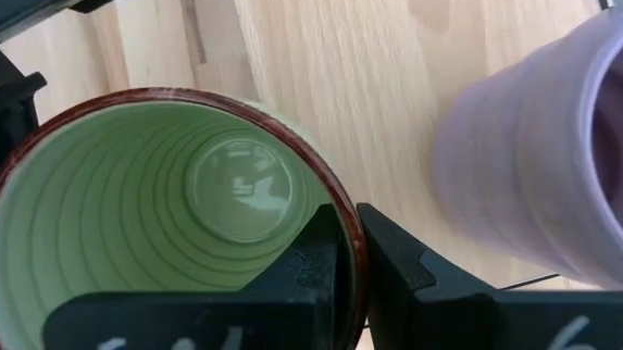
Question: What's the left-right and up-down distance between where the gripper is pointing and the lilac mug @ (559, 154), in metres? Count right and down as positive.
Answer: (0.054, -0.023)

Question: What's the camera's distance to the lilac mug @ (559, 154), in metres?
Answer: 0.093

